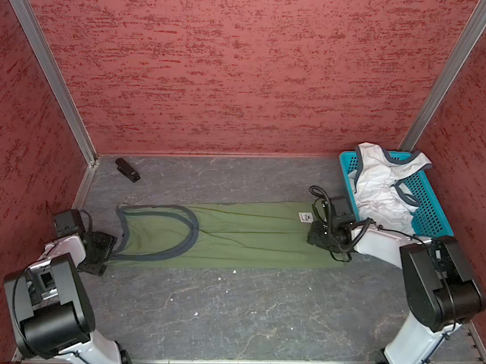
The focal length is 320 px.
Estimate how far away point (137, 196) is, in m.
1.12
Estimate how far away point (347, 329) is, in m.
0.84
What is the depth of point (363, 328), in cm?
84.5
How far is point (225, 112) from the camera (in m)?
1.11
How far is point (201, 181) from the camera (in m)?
1.17
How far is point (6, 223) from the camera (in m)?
0.81
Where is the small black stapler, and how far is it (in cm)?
(122, 165), 117.1 cm
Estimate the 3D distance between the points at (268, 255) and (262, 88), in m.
0.53
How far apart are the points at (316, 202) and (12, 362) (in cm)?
88.6
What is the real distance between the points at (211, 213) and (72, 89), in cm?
60.3
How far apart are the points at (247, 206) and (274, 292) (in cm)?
31.0
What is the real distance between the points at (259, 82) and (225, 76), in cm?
11.2
